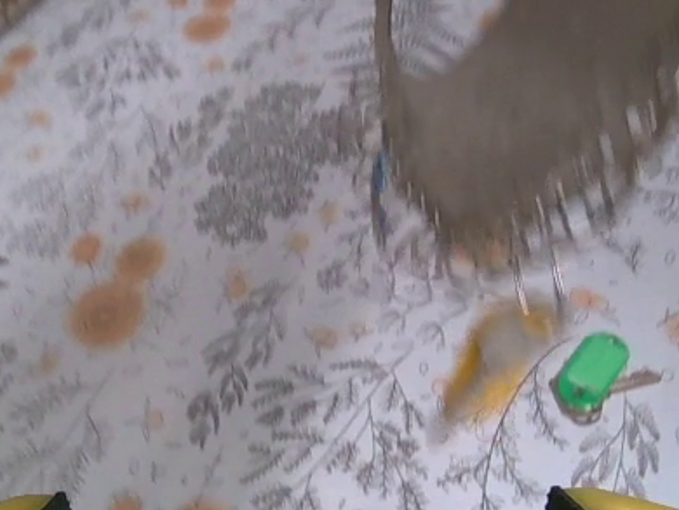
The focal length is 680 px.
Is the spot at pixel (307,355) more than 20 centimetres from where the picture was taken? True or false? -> True.
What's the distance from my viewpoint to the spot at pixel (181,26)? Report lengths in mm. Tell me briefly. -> Looking through the camera, the spot at pixel (181,26) is about 565 millimetres away.
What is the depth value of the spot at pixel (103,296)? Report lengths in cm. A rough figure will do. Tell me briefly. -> The spot at pixel (103,296) is at a depth of 40 centimetres.
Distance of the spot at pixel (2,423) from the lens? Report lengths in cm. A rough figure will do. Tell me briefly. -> The depth of the spot at pixel (2,423) is 35 centimetres.
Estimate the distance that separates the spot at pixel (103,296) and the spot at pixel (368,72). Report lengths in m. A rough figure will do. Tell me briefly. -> The spot at pixel (103,296) and the spot at pixel (368,72) are 0.25 metres apart.
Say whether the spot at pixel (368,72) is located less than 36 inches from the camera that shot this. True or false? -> True.
